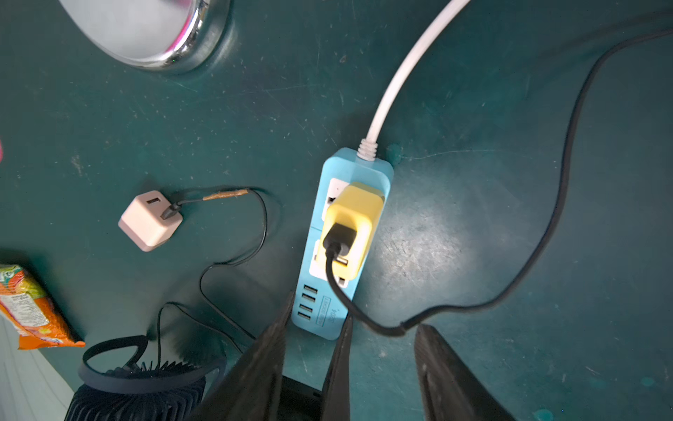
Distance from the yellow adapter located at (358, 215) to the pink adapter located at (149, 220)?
As the crow flies, the pink adapter located at (149, 220) to the yellow adapter located at (358, 215) is 22.5 cm.
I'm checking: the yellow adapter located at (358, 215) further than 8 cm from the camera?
yes
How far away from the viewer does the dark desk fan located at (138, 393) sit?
The dark desk fan located at (138, 393) is at a depth of 24.0 cm.
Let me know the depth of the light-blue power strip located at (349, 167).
The range from the camera to the light-blue power strip located at (349, 167) is 15.4 cm.
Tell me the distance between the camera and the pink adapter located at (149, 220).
Along the camera's viewing axis, the pink adapter located at (149, 220) is 23.3 cm out.
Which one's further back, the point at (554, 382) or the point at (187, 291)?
Of the point at (554, 382) and the point at (187, 291), the one with the larger depth is the point at (187, 291).
